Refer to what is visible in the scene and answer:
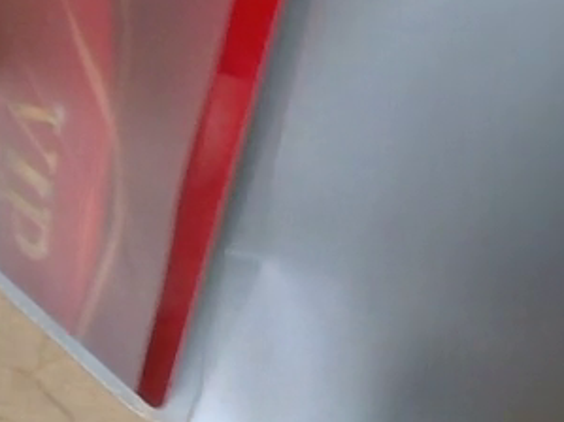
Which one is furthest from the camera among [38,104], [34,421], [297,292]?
[34,421]

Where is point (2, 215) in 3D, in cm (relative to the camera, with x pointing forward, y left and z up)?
(14.3, 5.0, -0.1)

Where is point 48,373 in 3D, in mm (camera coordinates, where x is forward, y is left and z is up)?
(158, 47, -33)

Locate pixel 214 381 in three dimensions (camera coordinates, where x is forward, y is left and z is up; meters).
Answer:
(0.120, 0.010, -0.027)

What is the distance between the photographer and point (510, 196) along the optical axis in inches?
2.97

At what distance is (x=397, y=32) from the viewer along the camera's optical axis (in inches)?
3.07

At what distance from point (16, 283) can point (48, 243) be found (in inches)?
0.77

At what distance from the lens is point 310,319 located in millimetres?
100

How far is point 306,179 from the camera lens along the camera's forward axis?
92 mm

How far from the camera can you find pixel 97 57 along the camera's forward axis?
0.357ft

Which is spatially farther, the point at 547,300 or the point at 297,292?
the point at 297,292

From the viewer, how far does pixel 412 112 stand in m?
0.080

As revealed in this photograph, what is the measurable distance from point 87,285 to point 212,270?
0.032 m

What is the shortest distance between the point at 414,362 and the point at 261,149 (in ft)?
0.108

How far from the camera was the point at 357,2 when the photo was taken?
8.0 centimetres

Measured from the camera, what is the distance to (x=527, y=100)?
0.233ft

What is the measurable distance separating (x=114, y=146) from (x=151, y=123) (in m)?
0.010

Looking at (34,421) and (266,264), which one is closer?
(266,264)

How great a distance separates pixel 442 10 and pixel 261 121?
1.12 inches

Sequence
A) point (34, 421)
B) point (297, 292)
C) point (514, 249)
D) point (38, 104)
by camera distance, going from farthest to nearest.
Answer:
point (34, 421)
point (38, 104)
point (297, 292)
point (514, 249)

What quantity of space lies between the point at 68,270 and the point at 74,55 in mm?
40

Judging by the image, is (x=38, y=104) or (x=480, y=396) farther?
(x=38, y=104)

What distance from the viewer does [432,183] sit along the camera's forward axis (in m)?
0.081
